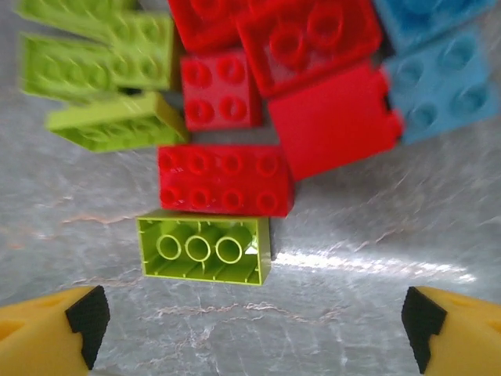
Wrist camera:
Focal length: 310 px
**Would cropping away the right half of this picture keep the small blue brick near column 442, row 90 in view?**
no

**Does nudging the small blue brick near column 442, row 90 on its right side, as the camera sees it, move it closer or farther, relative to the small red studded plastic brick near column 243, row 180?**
closer

